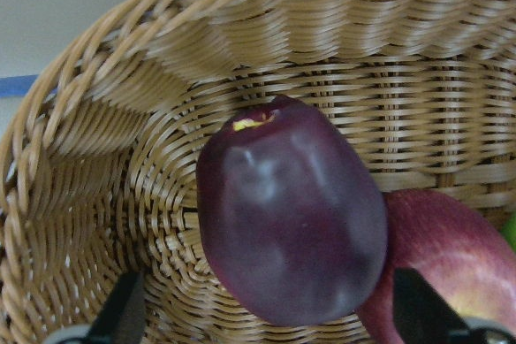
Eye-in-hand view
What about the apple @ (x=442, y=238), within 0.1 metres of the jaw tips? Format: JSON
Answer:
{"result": true}
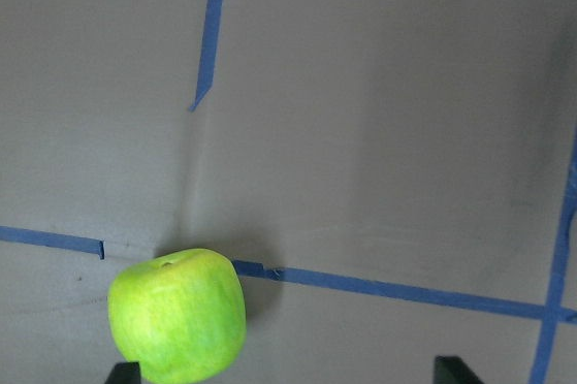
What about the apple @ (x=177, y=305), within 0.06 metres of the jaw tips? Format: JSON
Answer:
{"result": false}
